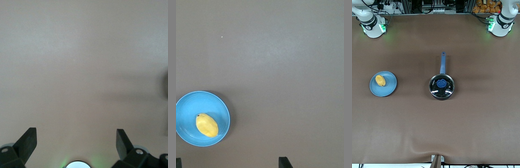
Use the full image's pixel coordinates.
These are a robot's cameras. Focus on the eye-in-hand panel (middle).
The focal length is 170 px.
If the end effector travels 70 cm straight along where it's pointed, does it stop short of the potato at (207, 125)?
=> No
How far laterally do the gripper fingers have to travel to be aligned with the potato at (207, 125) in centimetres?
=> Left by 9.5 cm
